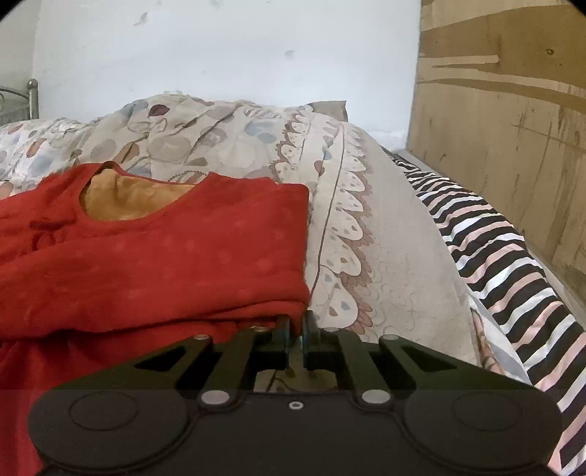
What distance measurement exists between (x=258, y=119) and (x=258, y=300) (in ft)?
1.391

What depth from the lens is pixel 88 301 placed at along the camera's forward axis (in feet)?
0.426

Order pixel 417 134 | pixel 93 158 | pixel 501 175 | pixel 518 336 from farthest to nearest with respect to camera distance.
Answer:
pixel 417 134 > pixel 501 175 > pixel 93 158 > pixel 518 336

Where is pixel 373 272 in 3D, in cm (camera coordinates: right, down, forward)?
(6.0, 1.5, 21.0)

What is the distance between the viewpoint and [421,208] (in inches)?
13.62

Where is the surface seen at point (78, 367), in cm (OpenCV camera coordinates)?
(-12.1, 6.4, 10.6)

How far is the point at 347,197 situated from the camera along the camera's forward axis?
306mm

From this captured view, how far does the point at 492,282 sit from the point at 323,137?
336mm

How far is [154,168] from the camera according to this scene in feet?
1.097

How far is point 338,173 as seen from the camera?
1.140 feet

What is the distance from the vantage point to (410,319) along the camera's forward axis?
0.174 metres

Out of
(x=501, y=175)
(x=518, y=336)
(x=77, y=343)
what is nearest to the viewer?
(x=77, y=343)

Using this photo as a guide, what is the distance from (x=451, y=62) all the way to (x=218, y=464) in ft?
3.819

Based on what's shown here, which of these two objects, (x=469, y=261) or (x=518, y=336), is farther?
(x=469, y=261)

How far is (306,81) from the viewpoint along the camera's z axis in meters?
1.075

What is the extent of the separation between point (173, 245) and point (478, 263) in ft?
1.135

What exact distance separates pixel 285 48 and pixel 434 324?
1282mm

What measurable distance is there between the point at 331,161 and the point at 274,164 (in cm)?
8.0

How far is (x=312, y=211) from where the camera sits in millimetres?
276

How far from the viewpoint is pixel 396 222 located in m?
0.288

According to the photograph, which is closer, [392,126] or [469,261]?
[469,261]

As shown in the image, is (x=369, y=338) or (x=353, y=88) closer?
(x=369, y=338)

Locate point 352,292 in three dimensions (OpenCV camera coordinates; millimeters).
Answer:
(39, 28, 188)
